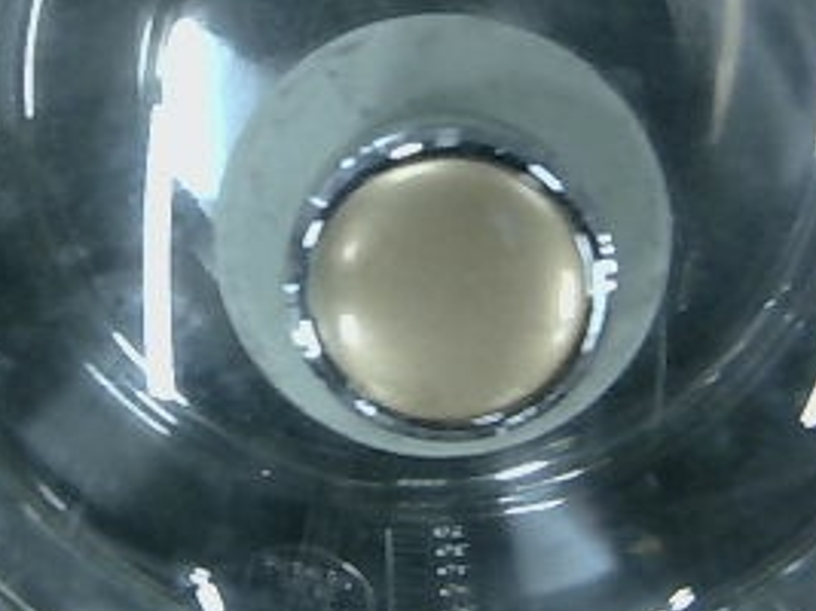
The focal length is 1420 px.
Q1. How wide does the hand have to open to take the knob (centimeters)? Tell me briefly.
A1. Around 3.8 centimetres across.

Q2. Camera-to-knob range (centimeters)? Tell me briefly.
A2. Maybe 19.1 centimetres.

